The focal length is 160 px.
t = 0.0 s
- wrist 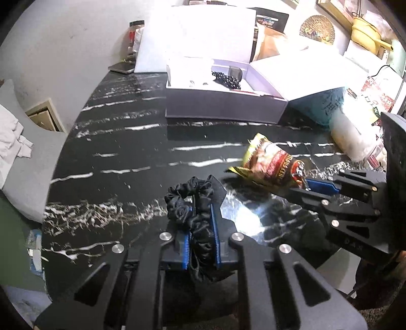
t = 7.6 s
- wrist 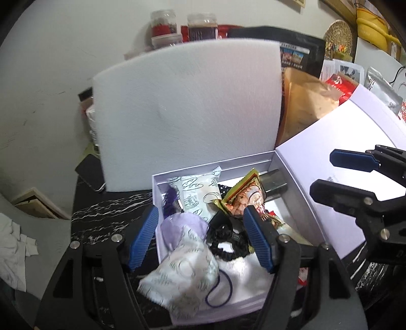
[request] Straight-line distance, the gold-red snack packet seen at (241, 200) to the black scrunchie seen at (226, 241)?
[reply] 2.8 inches.
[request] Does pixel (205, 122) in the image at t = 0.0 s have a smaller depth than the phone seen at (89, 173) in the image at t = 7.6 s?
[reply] Yes.
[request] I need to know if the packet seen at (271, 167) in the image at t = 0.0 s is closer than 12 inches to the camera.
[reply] Yes.
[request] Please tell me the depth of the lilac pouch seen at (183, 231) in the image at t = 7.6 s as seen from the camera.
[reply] 7.0 inches.
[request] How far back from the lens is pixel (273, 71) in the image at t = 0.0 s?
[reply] 12.1 inches.
